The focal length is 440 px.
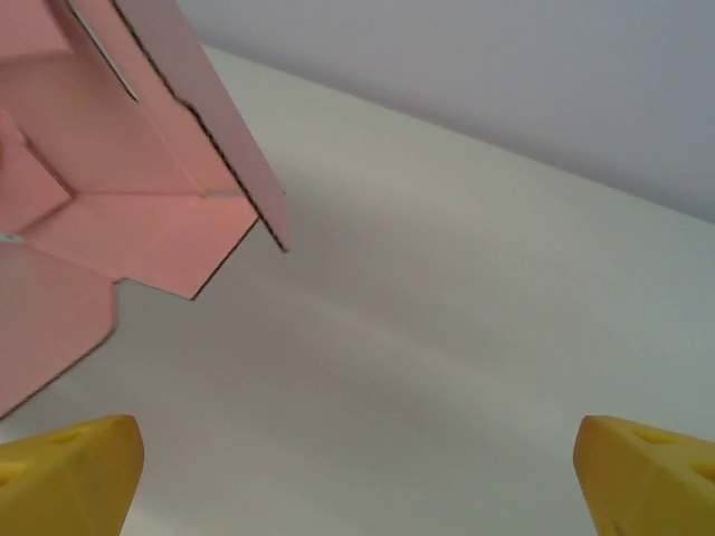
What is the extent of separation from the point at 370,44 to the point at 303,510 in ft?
1.755

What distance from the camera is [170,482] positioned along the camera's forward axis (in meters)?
0.263

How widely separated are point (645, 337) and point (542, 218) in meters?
0.149

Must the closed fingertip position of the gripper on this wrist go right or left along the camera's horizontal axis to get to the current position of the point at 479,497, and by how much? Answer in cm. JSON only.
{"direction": "right", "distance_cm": 7.5}

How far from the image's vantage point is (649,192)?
541 millimetres

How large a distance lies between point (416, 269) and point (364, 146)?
183mm

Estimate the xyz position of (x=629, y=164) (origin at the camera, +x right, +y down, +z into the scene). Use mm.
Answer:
(331, -126, 530)

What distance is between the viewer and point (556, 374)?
0.336 metres

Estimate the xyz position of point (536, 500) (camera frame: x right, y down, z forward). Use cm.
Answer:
(11.3, 15.0, 27.7)

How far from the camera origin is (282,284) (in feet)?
1.204

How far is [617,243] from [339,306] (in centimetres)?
29.5

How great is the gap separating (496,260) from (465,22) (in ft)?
0.953

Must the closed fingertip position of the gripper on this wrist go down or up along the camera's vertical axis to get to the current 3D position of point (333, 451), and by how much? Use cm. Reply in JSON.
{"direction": "down", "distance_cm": 8.5}

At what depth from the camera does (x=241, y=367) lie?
1.036ft

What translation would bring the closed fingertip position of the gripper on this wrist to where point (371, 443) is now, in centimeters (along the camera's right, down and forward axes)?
(0.7, 8.2, 19.7)

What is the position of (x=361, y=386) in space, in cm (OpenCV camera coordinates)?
(0.1, 8.6, 31.6)

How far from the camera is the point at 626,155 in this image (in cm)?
52.4

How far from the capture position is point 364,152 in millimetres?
495

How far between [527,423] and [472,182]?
0.876 feet

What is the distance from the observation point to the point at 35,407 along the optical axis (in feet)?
0.929

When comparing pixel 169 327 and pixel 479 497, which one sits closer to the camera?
pixel 479 497

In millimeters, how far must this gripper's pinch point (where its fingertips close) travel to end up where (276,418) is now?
220

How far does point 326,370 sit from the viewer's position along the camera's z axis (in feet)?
1.054

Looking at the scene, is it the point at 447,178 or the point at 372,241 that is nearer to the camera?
the point at 372,241

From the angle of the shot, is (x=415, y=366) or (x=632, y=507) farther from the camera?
(x=415, y=366)

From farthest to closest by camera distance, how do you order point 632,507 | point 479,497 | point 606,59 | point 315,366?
point 606,59, point 315,366, point 479,497, point 632,507

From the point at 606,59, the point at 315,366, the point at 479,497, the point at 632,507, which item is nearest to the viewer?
the point at 632,507
